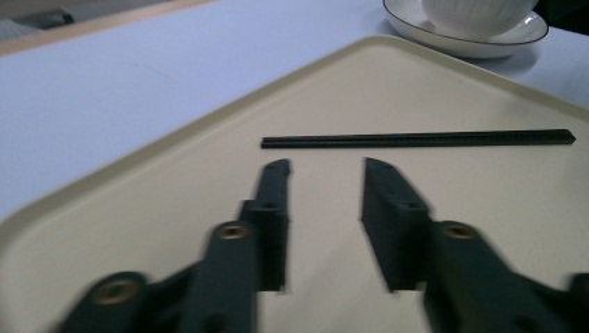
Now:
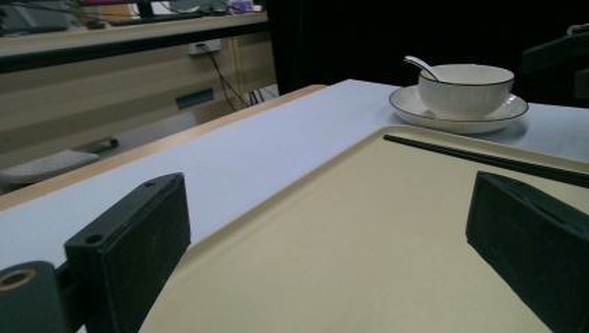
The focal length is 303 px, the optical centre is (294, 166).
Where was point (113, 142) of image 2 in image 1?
[66, 17]
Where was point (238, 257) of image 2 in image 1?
[151, 190]
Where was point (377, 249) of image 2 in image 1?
[323, 196]
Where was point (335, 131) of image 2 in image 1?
[309, 34]
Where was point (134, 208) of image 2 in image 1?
on the gripper
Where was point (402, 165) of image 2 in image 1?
[379, 90]
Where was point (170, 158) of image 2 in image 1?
[94, 48]
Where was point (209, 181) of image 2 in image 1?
[138, 84]
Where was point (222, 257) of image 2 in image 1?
[132, 188]
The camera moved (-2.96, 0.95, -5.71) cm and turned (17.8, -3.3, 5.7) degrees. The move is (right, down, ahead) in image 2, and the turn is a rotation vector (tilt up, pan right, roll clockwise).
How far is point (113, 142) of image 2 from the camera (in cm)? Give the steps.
Match in image 1: (66, 17)
Lens distortion: small
Without the rotation = (66, 17) rotated by (-17.8, 3.3, -5.7) degrees = (102, 144)
Disparity in x = 102 − 113 = -11 px
Pixels from centre = 102 − 294 = -192 px
Depth = (focal length × move right − pixels from centre × move ahead) ÷ disparity = (303 × (-2.96) − (-192) × (-5.71)) ÷ (-11) = (-896.88 − 1096.32) ÷ (-11) = -1993.2 ÷ (-11) = 181.2 cm
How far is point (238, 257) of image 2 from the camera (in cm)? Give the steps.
Match in image 1: (151, 190)
Lens distortion: small
Without the rotation = (151, 190) rotated by (-17.8, 3.3, -5.7) degrees = (169, 303)
Disparity in x = 169 − 238 = -69 px
Pixels from centre = 169 − 294 = -125 px
Depth = (focal length × move right − pixels from centre × move ahead) ÷ disparity = (303 × (-2.96) − (-125) × (-5.71)) ÷ (-69) = (-896.88 − 713.75) ÷ (-69) = -1610.63 ÷ (-69) = 23.3 cm
